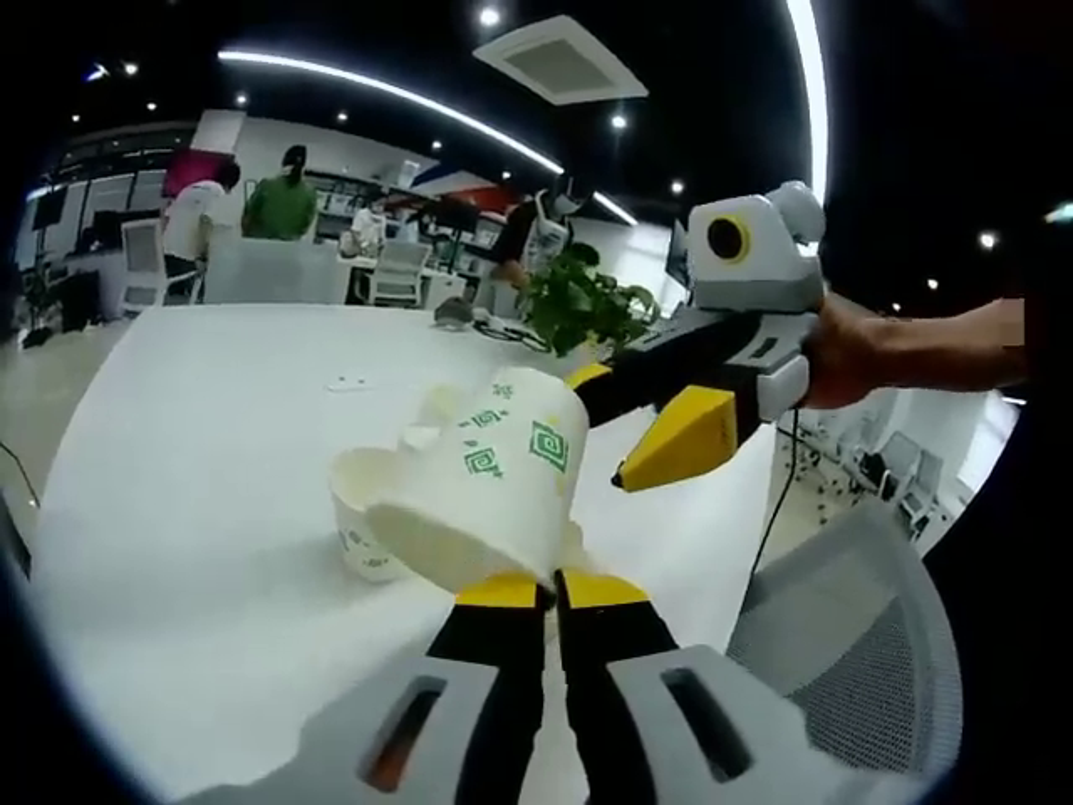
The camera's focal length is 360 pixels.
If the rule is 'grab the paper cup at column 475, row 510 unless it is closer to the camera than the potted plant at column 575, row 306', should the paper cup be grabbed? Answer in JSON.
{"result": "no"}

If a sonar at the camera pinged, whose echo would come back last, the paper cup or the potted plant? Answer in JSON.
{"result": "the potted plant"}

